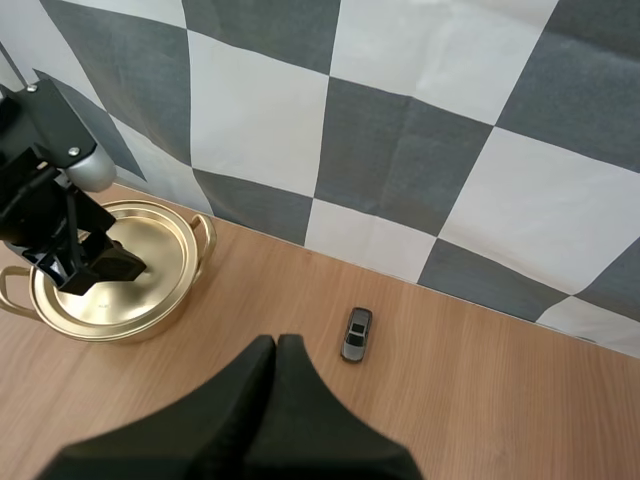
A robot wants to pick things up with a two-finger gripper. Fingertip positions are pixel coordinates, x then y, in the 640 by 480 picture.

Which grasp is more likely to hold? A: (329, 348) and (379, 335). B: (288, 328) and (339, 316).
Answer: A

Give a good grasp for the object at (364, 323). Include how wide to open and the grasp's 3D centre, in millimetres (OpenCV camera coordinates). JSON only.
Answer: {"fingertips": [[336, 331], [375, 341]], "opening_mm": 47, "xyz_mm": [40, 110, 461]}

